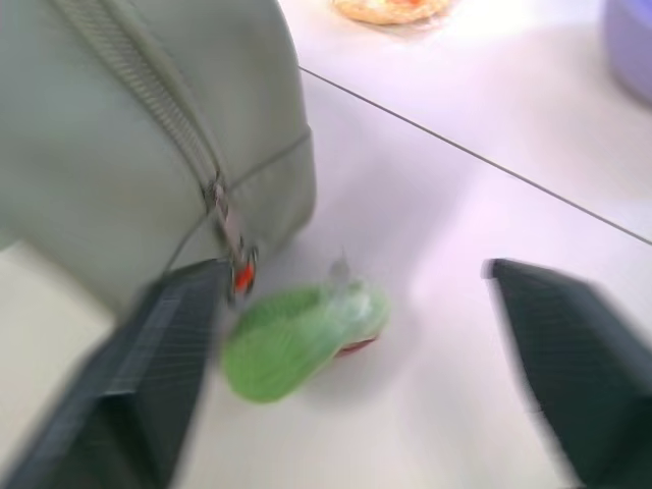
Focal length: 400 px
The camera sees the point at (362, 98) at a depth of 26.3 cm.
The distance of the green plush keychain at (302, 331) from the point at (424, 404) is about 6.3 cm.
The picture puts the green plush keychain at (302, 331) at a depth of 14.7 cm.
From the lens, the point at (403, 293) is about 19.3 cm away.
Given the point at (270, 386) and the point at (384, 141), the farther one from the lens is the point at (384, 141).
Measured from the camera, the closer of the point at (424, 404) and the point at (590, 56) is the point at (424, 404).
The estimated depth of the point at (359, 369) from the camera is 17.6 cm.
